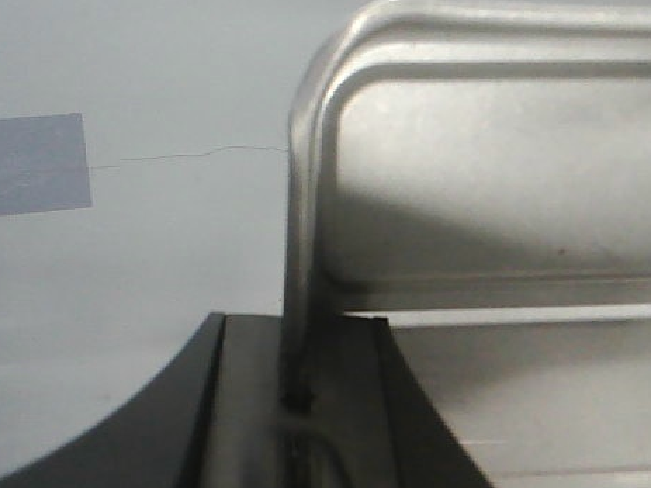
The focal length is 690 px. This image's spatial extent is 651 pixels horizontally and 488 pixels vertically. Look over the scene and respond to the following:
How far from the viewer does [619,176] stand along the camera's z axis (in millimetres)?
134

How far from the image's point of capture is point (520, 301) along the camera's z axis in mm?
138

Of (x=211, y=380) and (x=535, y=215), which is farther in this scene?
(x=535, y=215)

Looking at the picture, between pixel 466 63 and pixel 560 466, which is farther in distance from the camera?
pixel 560 466

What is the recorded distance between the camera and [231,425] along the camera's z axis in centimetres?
8.8

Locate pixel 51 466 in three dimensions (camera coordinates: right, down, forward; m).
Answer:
(-0.027, 0.022, 0.069)

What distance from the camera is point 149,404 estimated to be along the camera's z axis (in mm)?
85

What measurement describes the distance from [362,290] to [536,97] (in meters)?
0.04

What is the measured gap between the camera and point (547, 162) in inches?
5.16

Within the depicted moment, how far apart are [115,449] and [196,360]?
1.03 inches

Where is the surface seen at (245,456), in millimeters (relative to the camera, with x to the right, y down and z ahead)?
(-9, 25, 82)

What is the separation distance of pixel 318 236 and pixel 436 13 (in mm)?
42

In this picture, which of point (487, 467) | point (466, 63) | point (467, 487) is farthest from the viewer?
point (487, 467)

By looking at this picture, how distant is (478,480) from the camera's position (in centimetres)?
7.8

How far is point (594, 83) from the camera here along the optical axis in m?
0.12

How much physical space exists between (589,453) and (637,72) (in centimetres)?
9.6

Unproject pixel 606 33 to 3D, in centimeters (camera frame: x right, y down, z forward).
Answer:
(4.4, -3.3, 11.3)

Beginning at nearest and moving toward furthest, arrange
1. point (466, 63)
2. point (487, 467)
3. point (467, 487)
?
point (467, 487), point (466, 63), point (487, 467)

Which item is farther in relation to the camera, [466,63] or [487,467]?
[487,467]

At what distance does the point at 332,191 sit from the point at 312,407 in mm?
38

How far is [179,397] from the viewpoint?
0.288 feet

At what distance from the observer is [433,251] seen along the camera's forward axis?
0.426 feet

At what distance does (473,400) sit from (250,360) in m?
0.07
